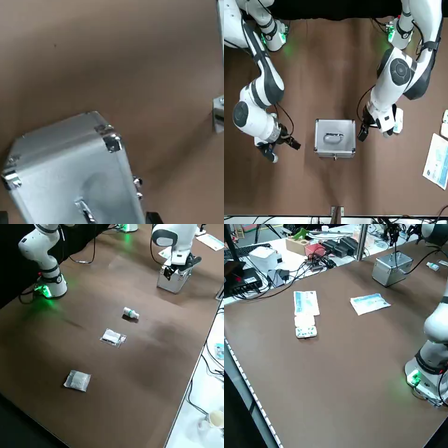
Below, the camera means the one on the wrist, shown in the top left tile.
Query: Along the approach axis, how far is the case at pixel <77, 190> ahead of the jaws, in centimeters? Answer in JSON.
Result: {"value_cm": 14}
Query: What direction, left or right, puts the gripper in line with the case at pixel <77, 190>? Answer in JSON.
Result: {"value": "left"}
